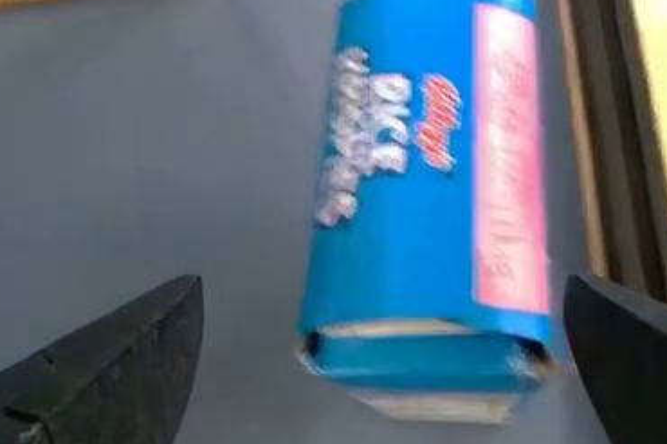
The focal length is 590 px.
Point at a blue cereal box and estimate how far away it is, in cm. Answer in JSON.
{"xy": [424, 327], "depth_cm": 8.7}
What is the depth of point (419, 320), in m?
0.085
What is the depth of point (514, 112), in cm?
9.6
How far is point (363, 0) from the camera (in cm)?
11.1
